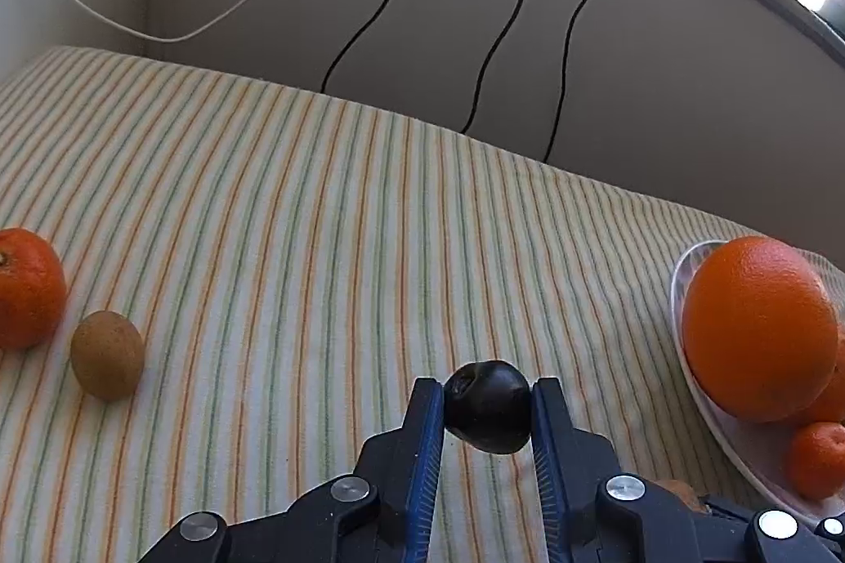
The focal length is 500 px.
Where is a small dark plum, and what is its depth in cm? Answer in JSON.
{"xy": [488, 412], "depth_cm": 10.7}
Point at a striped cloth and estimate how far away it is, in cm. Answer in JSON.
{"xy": [269, 212], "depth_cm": 19.3}
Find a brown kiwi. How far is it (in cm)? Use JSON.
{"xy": [105, 355], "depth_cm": 11.1}
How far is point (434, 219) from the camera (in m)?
0.228
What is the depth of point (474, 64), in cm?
39.9
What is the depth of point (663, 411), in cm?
21.0
